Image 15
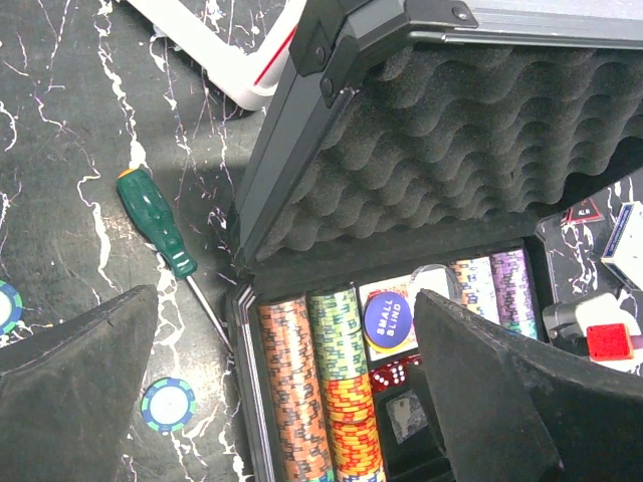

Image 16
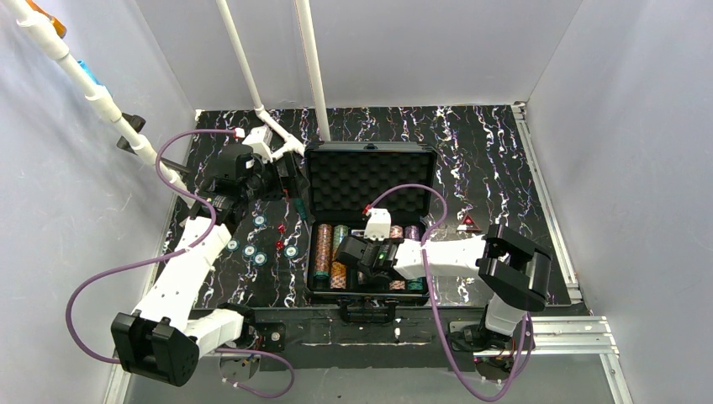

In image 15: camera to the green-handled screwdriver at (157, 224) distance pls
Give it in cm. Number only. 30.6
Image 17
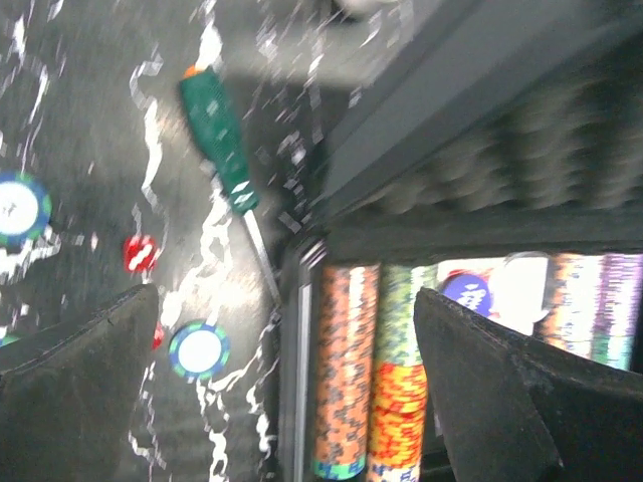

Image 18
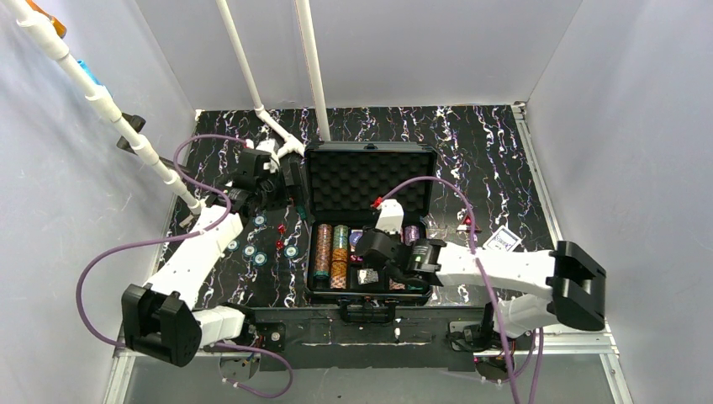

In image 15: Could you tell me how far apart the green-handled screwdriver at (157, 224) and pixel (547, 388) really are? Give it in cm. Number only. 28.1
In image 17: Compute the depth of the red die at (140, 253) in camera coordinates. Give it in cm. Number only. 26.3
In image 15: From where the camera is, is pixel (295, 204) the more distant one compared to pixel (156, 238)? Nope
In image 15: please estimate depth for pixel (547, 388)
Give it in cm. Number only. 7.6
